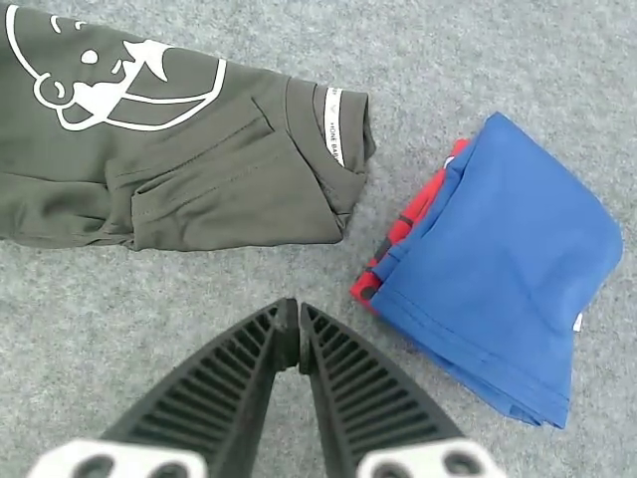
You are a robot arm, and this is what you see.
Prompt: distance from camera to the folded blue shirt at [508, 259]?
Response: About 0.306m from the camera.

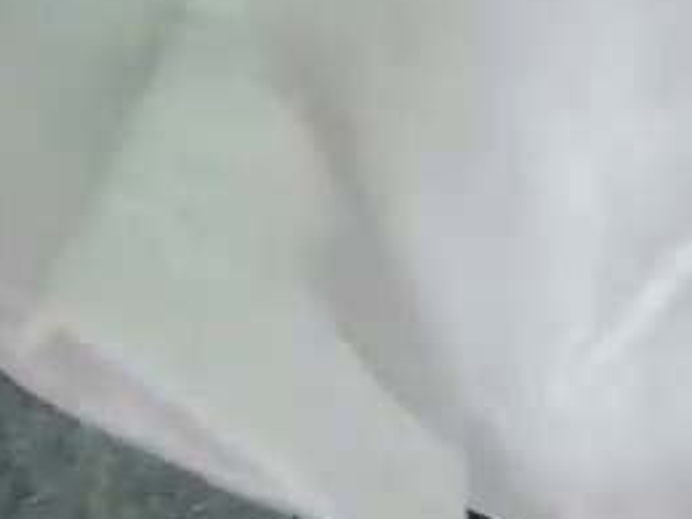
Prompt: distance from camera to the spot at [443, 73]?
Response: About 0.127m from the camera.

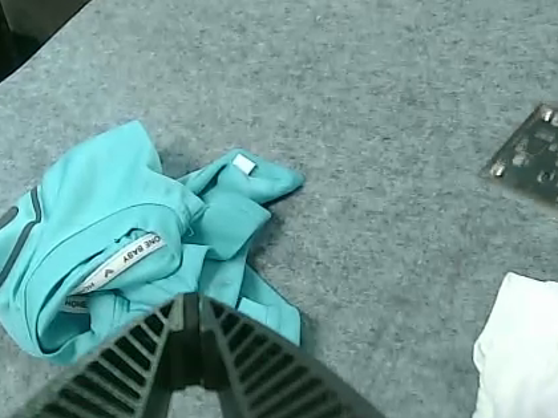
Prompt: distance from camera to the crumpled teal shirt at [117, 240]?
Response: About 0.321m from the camera.

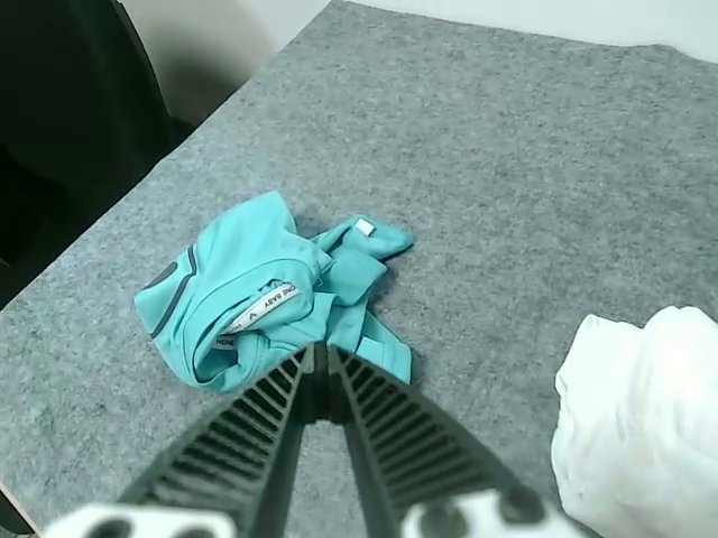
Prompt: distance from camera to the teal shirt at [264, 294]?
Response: About 0.329m from the camera.

